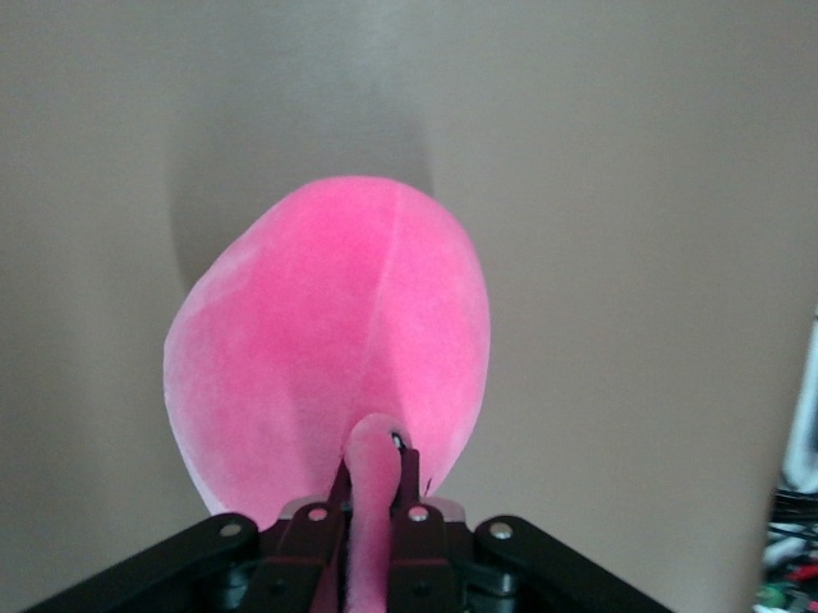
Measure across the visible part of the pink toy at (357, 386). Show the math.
Actual span ~ 12.2 cm
Opposite edges: (184, 301), (465, 440)
Apparent span = sqrt((465 - 184)**2 + (440 - 301)**2) = 313 px
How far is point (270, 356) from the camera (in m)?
0.175
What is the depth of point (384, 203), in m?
0.189
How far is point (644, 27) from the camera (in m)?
0.310
